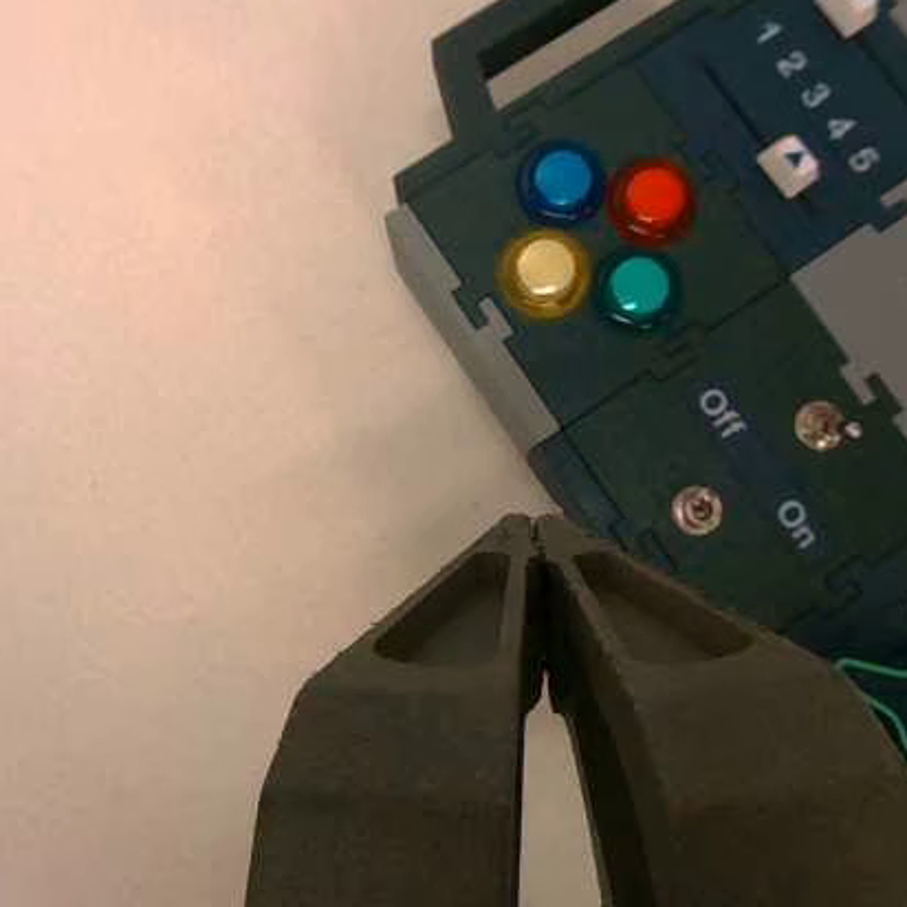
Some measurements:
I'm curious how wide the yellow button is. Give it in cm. 3.0
